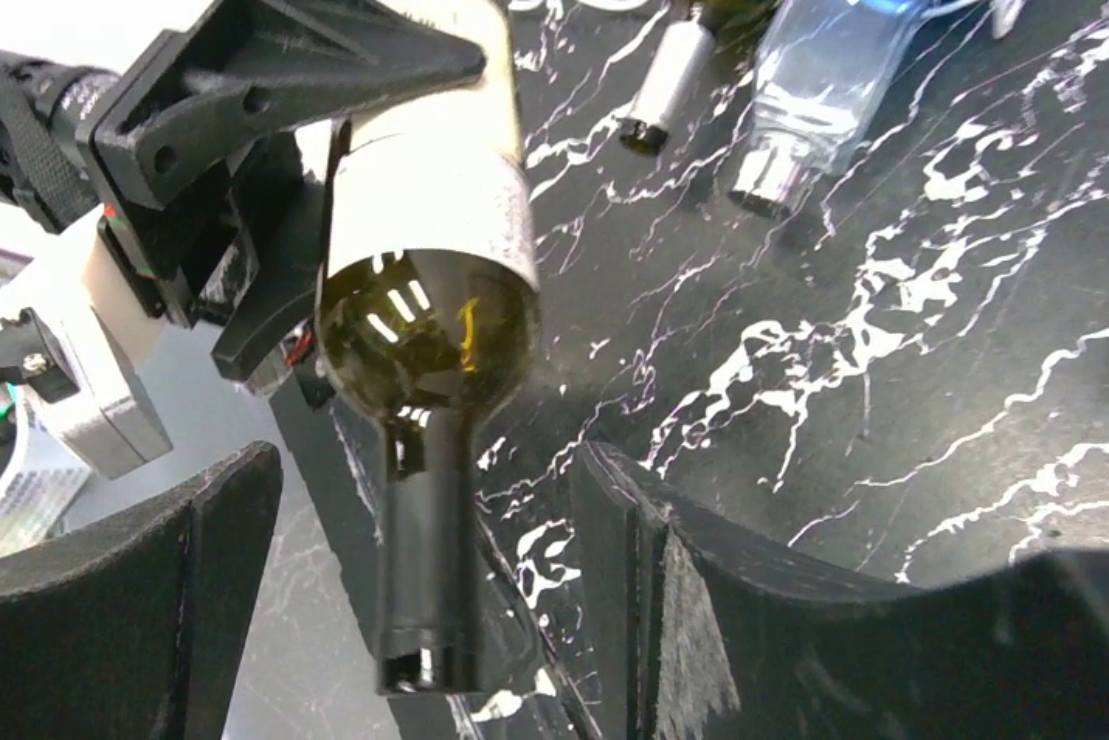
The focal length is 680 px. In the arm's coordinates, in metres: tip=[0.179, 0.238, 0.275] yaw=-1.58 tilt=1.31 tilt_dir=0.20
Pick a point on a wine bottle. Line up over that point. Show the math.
Wine bottle: at (425, 314)
Going straight down, the gripper lands at: (754, 549)
Offset right in the image ~ -0.017 m
Offset up in the image ~ 0.047 m
Image right, in the arm's axes = (cos(yaw), sin(yaw)) = (cos(-1.58), sin(-1.58)) = (-0.009, -1.000)
Image up, in the arm's axes = (-sin(yaw), cos(yaw)) = (1.000, -0.009)
Move = offset right * image right + offset up * image up = -0.017 * (-0.009, -1.000) + 0.047 * (1.000, -0.009) = (0.047, 0.017) m
Goal = tip + move = (0.179, 0.238) + (0.047, 0.017) = (0.226, 0.255) m
Length of the move = sqrt(0.047**2 + 0.017**2) = 0.050 m
Lined up already (within 0.02 m)? 0.050 >= 0.02, so no
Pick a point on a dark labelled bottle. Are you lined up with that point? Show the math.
Dark labelled bottle: at (695, 42)
Going straight down, the gripper lands at: (754, 549)
Offset right in the image ~ 0.029 m, after correcting for the viewing angle (in raw pixels, the point is left of the landing spot)
Offset up in the image ~ 0.271 m
Image right, in the arm's axes = (cos(yaw), sin(yaw)) = (cos(-1.58), sin(-1.58)) = (-0.009, -1.000)
Image up, in the arm's axes = (-sin(yaw), cos(yaw)) = (1.000, -0.009)
Move = offset right * image right + offset up * image up = 0.029 * (-0.009, -1.000) + 0.271 * (1.000, -0.009) = (0.271, -0.031) m
Goal = tip + move = (0.179, 0.238) + (0.271, -0.031) = (0.450, 0.207) m
Length of the move = sqrt(0.271**2 + (-0.031)**2) = 0.273 m
Lined up (within 0.02 m)? 0.273 >= 0.02, so no
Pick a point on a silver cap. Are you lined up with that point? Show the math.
Silver cap: at (777, 174)
Going straight down, the gripper lands at: (754, 549)
Offset right in the image ~ 0.054 m
Offset up in the image ~ 0.170 m
Image right, in the arm's axes = (cos(yaw), sin(yaw)) = (cos(-1.58), sin(-1.58)) = (-0.009, -1.000)
Image up, in the arm's axes = (-sin(yaw), cos(yaw)) = (1.000, -0.009)
Move = offset right * image right + offset up * image up = 0.054 * (-0.009, -1.000) + 0.170 * (1.000, -0.009) = (0.170, -0.056) m
Goal = tip + move = (0.179, 0.238) + (0.170, -0.056) = (0.349, 0.182) m
Length of the move = sqrt(0.170**2 + (-0.056)**2) = 0.179 m
Lined up (within 0.02 m)? 0.179 >= 0.02, so no
